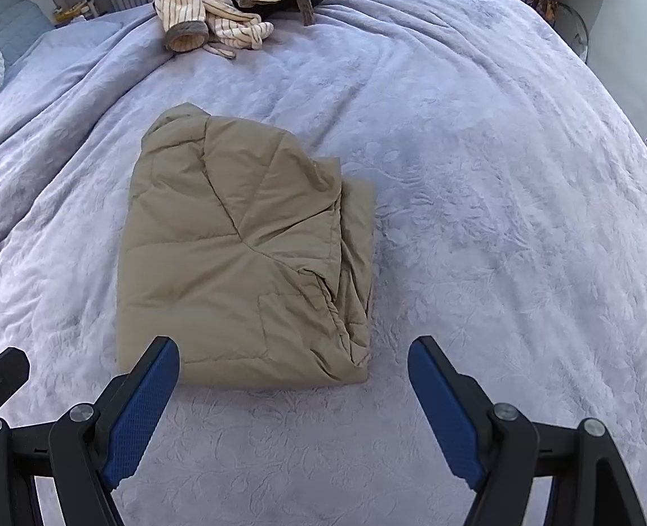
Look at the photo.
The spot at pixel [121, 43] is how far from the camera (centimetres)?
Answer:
64.7 centimetres or so.
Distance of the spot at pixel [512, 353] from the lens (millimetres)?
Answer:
Maybe 344 millimetres.
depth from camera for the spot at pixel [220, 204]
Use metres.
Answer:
About 0.332 metres from the camera.
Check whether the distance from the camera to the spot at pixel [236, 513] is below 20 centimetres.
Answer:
No
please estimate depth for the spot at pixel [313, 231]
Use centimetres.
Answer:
33.4 centimetres, roughly.
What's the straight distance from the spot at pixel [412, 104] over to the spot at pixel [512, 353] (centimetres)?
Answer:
It's about 40.9 centimetres.
